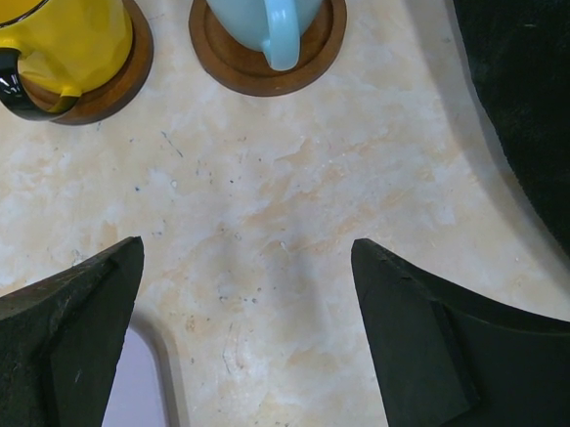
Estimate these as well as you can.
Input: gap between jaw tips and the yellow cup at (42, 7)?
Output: The gap between the jaw tips and the yellow cup at (42, 7) is about 154 millimeters.
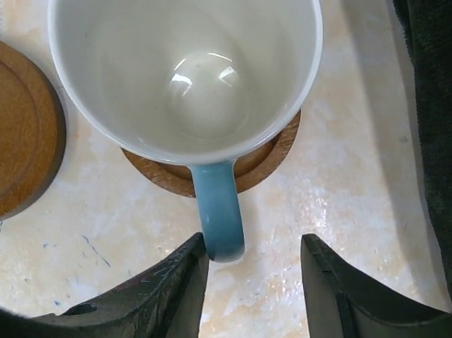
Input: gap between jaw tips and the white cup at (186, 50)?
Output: The gap between the jaw tips and the white cup at (186, 50) is about 108 millimeters.
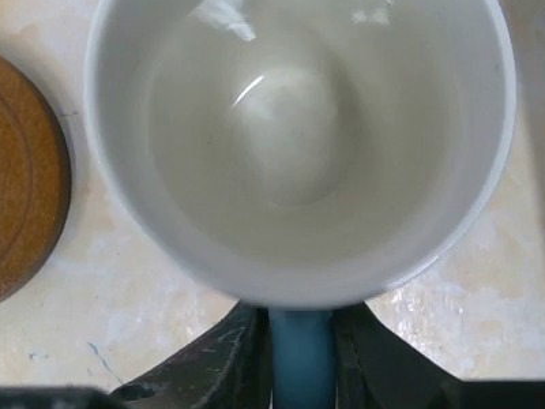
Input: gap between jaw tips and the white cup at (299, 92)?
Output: The gap between the jaw tips and the white cup at (299, 92) is about 57 millimeters.
